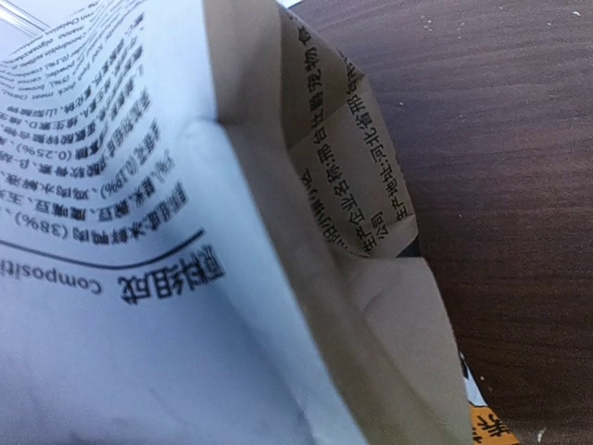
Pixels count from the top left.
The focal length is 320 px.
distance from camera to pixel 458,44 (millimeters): 208
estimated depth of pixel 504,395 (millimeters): 122
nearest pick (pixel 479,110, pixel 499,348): pixel 499,348
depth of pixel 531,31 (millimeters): 170
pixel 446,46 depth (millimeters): 214
